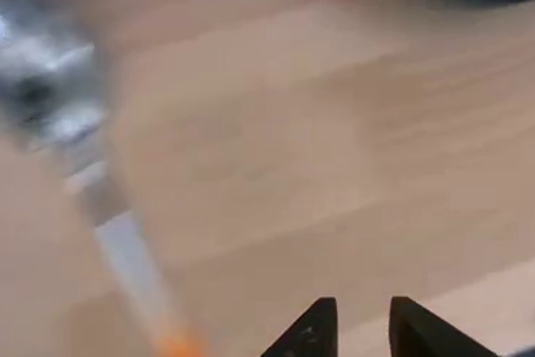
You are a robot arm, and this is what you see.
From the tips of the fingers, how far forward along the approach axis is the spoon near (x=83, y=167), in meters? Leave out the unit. 0.053
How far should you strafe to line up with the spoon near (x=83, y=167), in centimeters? left 8.6
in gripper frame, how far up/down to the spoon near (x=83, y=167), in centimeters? up 2.7
